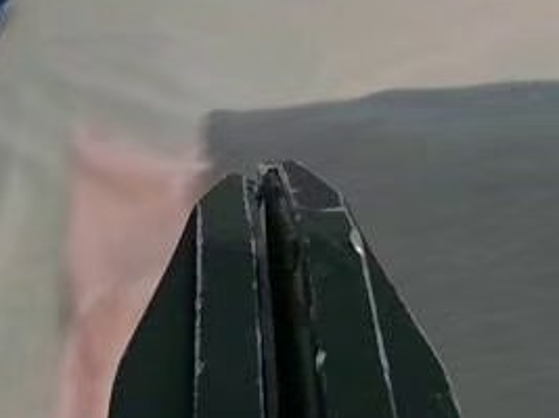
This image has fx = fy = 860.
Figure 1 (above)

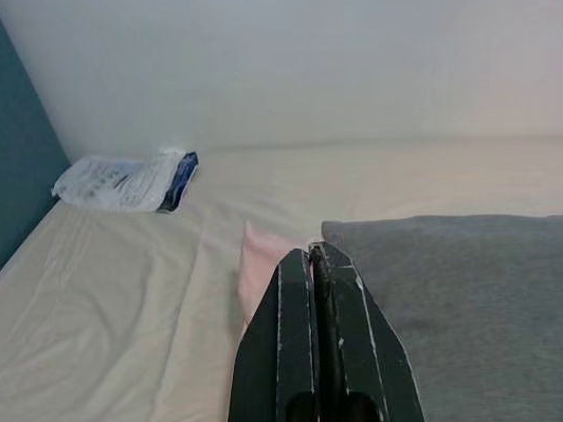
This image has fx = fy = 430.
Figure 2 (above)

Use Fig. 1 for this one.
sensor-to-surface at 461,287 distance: 268 millimetres
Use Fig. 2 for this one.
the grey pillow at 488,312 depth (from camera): 258 millimetres
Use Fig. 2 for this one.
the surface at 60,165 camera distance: 940 millimetres
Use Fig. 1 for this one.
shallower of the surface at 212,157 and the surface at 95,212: The surface at 212,157
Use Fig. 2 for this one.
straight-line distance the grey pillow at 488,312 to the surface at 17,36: 942 millimetres
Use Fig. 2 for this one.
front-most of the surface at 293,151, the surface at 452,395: The surface at 452,395
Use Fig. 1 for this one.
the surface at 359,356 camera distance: 73 millimetres
